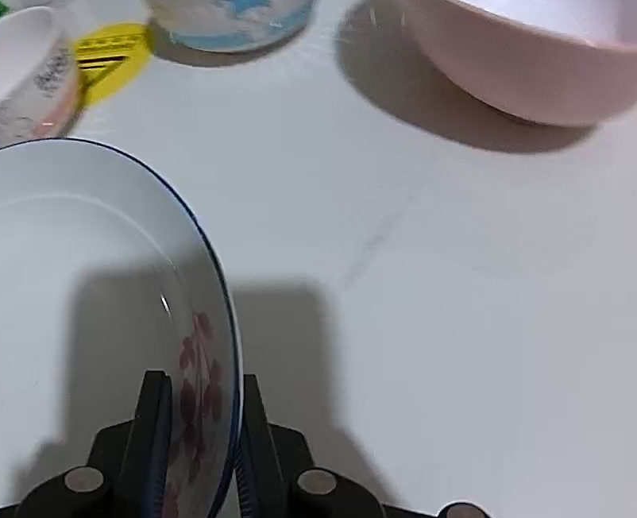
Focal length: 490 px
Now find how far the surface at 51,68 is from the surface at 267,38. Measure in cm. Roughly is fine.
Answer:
approx. 12 cm
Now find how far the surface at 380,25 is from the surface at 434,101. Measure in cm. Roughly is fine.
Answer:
approx. 7 cm
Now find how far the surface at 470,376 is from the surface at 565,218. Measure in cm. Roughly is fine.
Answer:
approx. 8 cm
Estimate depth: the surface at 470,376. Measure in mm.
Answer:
approx. 170 mm
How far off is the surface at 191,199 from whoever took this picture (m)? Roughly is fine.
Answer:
approx. 0.22 m
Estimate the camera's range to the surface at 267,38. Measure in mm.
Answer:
approx. 249 mm
